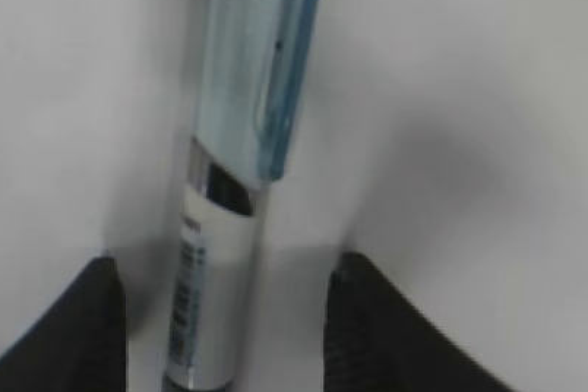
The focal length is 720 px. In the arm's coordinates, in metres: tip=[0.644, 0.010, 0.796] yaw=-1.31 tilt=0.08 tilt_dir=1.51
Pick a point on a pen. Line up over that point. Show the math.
Pen: at (240, 199)
Spot straight below the gripper: (221, 276)
Gap right in the image ≈ 0.003 m
Gap up in the image ≈ 0.019 m
Image right, in the arm's axes = (cos(yaw), sin(yaw)) = (cos(-1.31), sin(-1.31)) = (0.258, -0.966)
Image up, in the arm's axes = (-sin(yaw), cos(yaw)) = (0.966, 0.258)
Move = gap right × image right + gap up × image up = 0.003 × (0.258, -0.966) + 0.019 × (0.966, 0.258) = (0.019, 0.002) m
Goal = tip + move = (0.644, 0.010) + (0.019, 0.002) = (0.663, 0.012) m
Length of the move = √(0.019² + 0.002²) = 0.019 m
Lined up already (within 0.02 m)? 0.019 < 0.02, so yes
